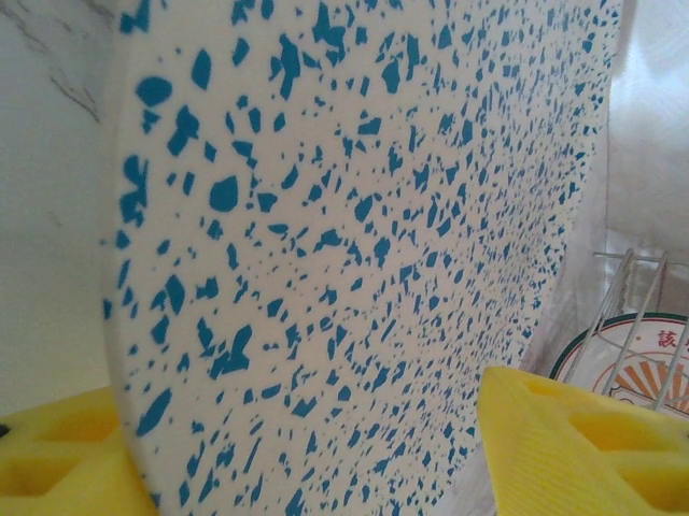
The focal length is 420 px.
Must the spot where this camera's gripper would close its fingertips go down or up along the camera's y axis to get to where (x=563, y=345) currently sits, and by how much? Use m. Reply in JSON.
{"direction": "down", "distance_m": 0.049}

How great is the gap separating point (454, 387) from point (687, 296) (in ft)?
0.91

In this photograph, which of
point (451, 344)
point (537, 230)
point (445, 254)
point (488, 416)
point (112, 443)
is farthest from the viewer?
point (537, 230)

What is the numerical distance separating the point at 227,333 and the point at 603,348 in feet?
1.13

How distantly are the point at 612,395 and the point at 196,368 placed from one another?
0.35 meters

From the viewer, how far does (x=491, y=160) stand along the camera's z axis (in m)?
0.15

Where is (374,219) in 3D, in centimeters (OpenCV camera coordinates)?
(0.8, -0.9, 10.2)

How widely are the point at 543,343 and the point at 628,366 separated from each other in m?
0.06

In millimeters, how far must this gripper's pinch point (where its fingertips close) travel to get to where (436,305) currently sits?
60

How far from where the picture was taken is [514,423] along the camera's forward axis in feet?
0.25

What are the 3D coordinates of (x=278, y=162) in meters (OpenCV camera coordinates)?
(-0.011, -0.016, 0.073)

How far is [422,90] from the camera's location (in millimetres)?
103

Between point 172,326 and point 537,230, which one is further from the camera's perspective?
point 537,230

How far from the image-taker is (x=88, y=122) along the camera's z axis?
0.07m

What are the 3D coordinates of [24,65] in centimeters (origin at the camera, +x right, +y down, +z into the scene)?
(-5.0, -3.0, 6.5)

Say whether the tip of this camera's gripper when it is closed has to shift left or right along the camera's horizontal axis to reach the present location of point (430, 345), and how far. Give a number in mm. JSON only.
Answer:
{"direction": "right", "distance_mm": 30}

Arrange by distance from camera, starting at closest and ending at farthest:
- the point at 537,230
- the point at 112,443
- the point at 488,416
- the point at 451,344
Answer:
1. the point at 112,443
2. the point at 488,416
3. the point at 451,344
4. the point at 537,230

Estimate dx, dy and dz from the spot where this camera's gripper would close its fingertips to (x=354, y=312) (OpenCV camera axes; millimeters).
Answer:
(2, -15, 12)

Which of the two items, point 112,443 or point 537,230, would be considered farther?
point 537,230

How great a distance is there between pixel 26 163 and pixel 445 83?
94 millimetres

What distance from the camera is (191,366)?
0.07m

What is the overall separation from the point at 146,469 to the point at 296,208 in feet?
0.16

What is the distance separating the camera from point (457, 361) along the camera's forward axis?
0.581 ft

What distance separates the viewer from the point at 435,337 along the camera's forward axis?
15.2 cm

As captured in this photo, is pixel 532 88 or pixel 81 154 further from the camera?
pixel 532 88

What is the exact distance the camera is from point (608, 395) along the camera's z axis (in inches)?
12.69

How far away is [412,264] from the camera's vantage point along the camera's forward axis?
12.5 centimetres
